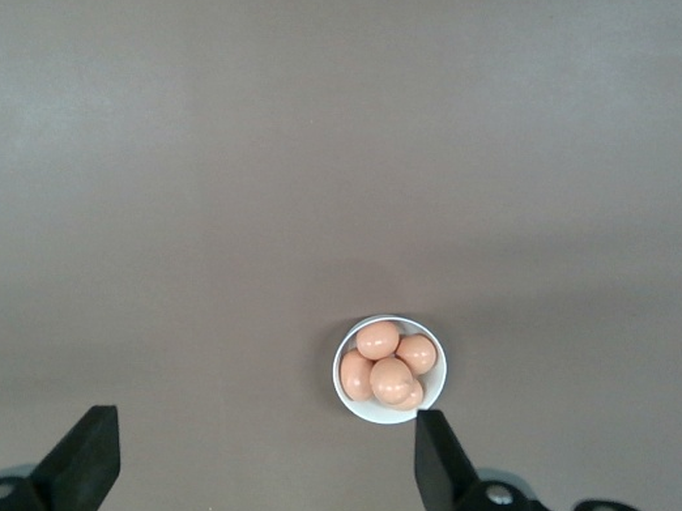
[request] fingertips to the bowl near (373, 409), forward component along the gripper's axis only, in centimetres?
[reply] 35.7
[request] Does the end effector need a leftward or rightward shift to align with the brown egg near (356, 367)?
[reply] right
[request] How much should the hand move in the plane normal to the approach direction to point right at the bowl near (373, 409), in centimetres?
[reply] right: 8.7; down: 16.8
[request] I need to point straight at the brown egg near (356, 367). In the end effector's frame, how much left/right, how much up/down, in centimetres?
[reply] right: 6.7; down: 12.0
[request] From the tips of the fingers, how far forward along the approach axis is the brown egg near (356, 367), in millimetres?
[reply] 353
